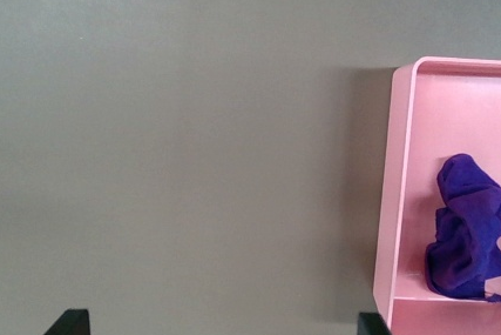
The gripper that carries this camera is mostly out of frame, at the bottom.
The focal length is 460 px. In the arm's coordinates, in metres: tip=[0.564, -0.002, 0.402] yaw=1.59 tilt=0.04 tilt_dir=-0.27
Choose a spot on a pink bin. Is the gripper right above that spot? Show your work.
Pink bin: pixel (395, 203)
Going straight down, the gripper lands at: (250, 153)
Error right in the image ≈ 0.160 m
Error up in the image ≈ -0.046 m
Image right, in the arm's axes = (cos(yaw), sin(yaw)) = (cos(1.59), sin(1.59)) = (-0.019, 1.000)
Image up, in the arm's axes = (-sin(yaw), cos(yaw)) = (-1.000, -0.019)
Move = error right × image right + error up × image up = 0.160 × (-0.019, 1.000) + (-0.046) × (-1.000, -0.019) = (0.043, 0.161) m
New position = tip + move = (0.564, -0.002) + (0.043, 0.161) = (0.607, 0.159) m
Length of the move = √(0.043² + 0.161²) = 0.167 m
Lined up (within 0.02 m)? 0.167 ≥ 0.02, so no
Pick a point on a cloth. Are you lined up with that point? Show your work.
Cloth: pixel (466, 239)
Going straight down, the gripper lands at: (250, 153)
Error right in the image ≈ 0.244 m
Error up in the image ≈ -0.090 m
Image right, in the arm's axes = (cos(yaw), sin(yaw)) = (cos(1.59), sin(1.59)) = (-0.019, 1.000)
Image up, in the arm's axes = (-sin(yaw), cos(yaw)) = (-1.000, -0.019)
Move = error right × image right + error up × image up = 0.244 × (-0.019, 1.000) + (-0.090) × (-1.000, -0.019) = (0.085, 0.246) m
New position = tip + move = (0.564, -0.002) + (0.085, 0.246) = (0.649, 0.244) m
Length of the move = √(0.085² + 0.246²) = 0.260 m
Lined up (within 0.02 m)? 0.260 ≥ 0.02, so no
